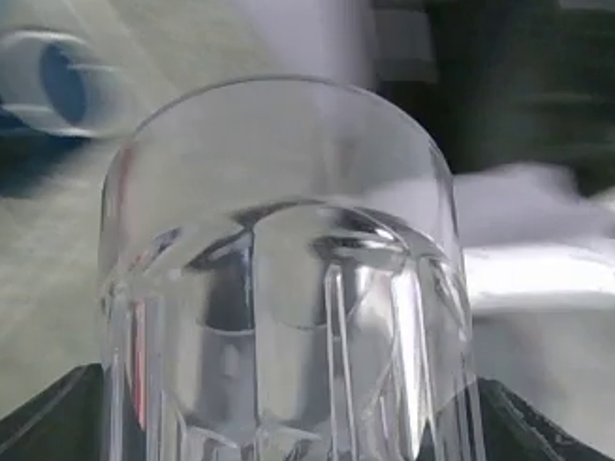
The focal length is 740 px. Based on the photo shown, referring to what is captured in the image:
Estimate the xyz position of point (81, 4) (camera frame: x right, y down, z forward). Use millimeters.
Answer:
(-205, -204, 697)

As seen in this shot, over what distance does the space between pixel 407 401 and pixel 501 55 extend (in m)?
0.212

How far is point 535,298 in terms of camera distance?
2.171 ft

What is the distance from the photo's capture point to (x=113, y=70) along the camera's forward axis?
701 mm

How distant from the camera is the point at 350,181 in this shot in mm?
132

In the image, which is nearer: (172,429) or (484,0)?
(172,429)

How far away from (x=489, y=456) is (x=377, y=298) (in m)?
0.038

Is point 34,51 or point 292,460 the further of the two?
point 34,51

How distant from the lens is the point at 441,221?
0.143 metres

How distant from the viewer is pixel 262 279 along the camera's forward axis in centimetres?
12.0

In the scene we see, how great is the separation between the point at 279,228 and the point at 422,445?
1.67 inches

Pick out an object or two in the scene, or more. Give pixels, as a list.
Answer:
- clear glass [283,349]

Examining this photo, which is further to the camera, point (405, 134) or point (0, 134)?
point (0, 134)

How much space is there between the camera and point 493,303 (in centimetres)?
67.3

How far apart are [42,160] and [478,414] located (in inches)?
16.36

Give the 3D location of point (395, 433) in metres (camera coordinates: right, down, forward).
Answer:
(0.013, 0.031, 0.109)

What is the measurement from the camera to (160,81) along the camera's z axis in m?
0.742

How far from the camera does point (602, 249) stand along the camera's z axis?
2.154 ft
